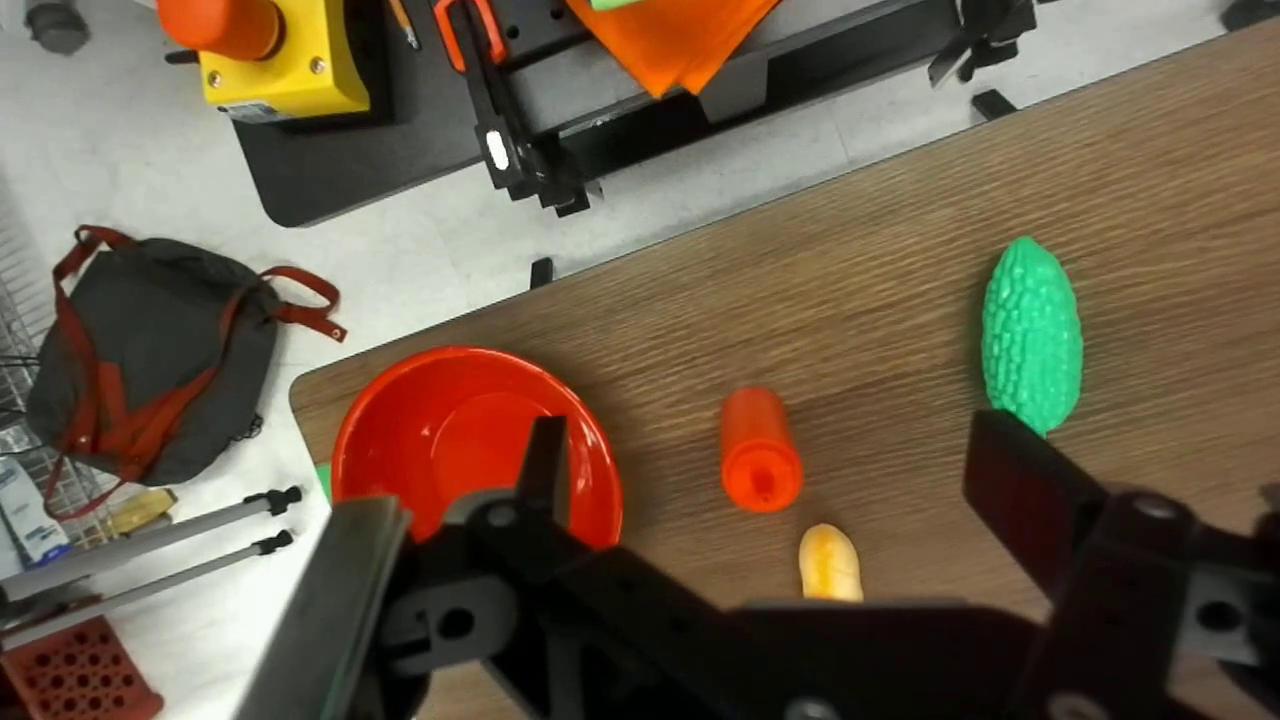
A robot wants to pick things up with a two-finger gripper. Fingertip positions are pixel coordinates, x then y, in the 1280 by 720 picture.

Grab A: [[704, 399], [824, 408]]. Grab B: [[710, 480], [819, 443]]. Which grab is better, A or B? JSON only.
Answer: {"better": "B", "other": "slips"}

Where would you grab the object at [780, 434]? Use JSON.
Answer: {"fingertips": [[703, 445], [822, 452]]}

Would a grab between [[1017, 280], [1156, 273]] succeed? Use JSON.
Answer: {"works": false, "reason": "finger_hits_object"}

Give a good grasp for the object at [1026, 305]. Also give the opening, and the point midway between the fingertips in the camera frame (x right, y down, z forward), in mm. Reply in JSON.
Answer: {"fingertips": [[954, 330], [1088, 327]], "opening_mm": 61, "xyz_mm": [185, -16, 359]}

